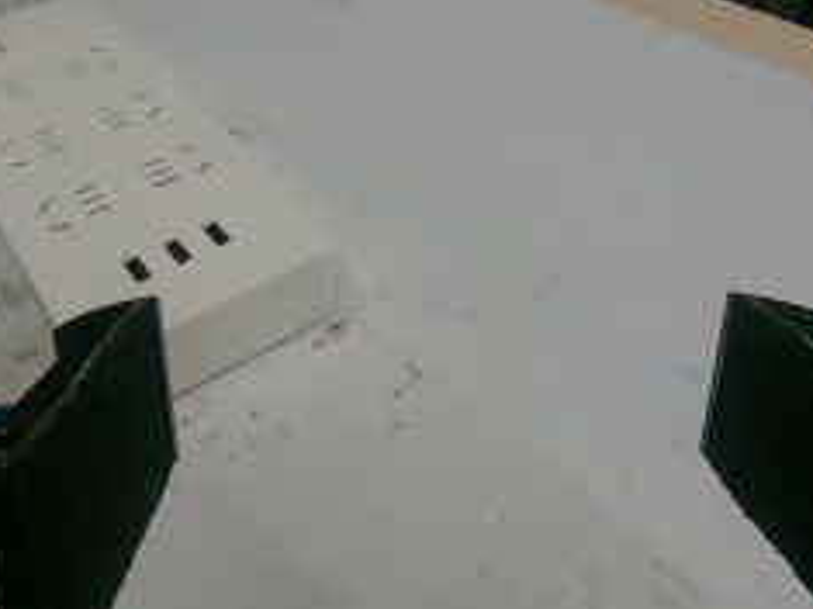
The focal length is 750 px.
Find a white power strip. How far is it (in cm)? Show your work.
Location: (140, 209)
Endpoints: (13, 243), (211, 124)
Size in the image = √((211 - 13)² + (243 - 124)²) = 231 px
Physical size ≈ 8.3 cm
Distance from the camera = focal length × physical size / size in the image = 750 × 8.3 / 231 = 26.9 cm
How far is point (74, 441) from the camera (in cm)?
8.4
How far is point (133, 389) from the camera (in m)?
0.102
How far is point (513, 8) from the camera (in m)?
0.385
